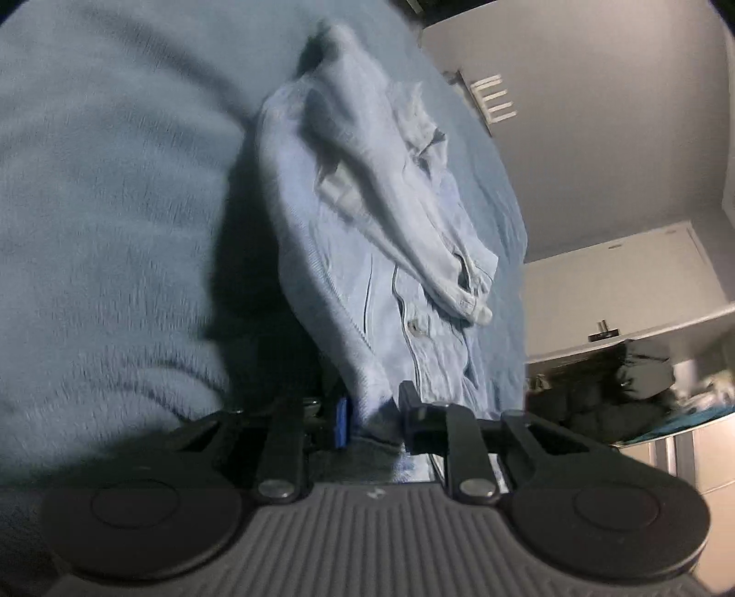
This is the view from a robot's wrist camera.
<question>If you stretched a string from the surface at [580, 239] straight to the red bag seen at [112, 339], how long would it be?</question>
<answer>I can't tell, because I don't see any red bag.</answer>
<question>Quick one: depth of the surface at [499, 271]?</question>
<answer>approx. 0.9 metres</answer>
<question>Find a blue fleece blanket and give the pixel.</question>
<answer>[106, 207]</answer>
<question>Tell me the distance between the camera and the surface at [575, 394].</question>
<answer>approx. 1.5 metres</answer>
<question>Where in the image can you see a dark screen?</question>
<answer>No dark screen in view, so I can't say.</answer>
